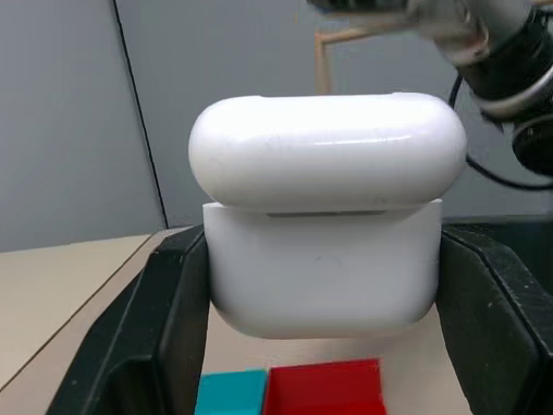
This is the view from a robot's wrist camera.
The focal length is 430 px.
1. What's the distance between the case at (x=327, y=220) and point (x=226, y=127)?
Looks like 2.7 cm.
2. What's the depth to point (x=243, y=183)?
Somewhere near 7.5 cm.
3. Find which of point (x=483, y=34) and point (x=226, y=127) lies farther from the camera.
It would be point (x=483, y=34).
4. Given 20 cm, is the case at (x=327, y=220) nearer the camera than that? True or false?
True
5. How far away does point (x=265, y=223) sit from the point where this was shot?
8.5 cm or so.
6. What's the z-distance of point (x=309, y=234) from the camera?
Point (x=309, y=234) sits about 8.5 cm away.
